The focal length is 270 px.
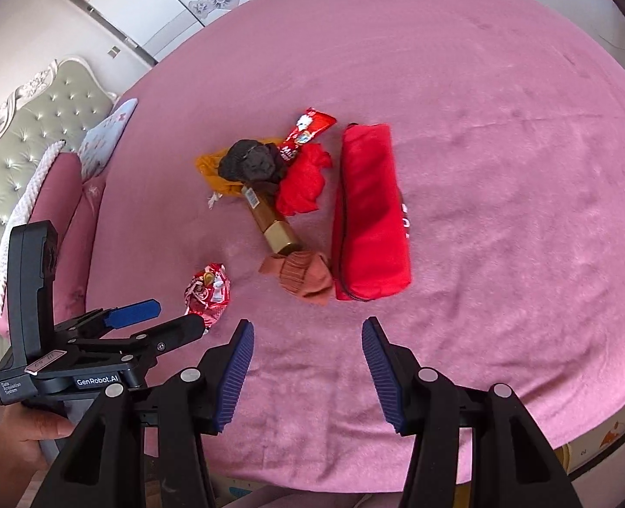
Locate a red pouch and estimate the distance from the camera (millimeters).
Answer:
(370, 218), 226 millimeters

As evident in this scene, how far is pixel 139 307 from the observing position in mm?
214

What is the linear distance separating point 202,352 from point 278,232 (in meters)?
0.20

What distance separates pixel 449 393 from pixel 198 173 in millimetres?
526

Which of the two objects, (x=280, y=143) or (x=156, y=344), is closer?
(x=156, y=344)

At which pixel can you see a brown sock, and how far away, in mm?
[302, 277], 260 mm

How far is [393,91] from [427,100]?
5.8cm

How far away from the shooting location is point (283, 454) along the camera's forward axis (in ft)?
0.77

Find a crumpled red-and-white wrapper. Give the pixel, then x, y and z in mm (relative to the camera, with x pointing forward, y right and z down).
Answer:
[209, 289], at (309, -126, 44)

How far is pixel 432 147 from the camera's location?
28.2 centimetres

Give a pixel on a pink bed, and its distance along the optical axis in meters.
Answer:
(501, 183), 0.233 meters

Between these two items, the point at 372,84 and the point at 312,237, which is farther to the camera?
the point at 372,84

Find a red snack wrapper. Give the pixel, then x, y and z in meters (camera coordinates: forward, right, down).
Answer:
(307, 133), at (0.348, -0.007, -0.169)

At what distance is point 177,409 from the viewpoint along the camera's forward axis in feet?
0.19

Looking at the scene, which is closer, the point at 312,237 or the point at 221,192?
the point at 312,237

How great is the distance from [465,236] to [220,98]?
1.993ft

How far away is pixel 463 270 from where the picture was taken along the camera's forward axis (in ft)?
0.76

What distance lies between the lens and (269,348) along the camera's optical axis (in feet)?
0.95

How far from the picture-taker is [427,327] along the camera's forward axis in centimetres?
22.8

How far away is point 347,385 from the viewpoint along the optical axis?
0.24 metres

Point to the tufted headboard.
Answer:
[11,149]

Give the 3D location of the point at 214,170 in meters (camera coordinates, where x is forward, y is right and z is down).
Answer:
(0.395, -0.158, -0.135)

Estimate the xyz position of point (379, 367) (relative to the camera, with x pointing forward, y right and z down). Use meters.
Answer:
(0.093, 0.026, 0.043)
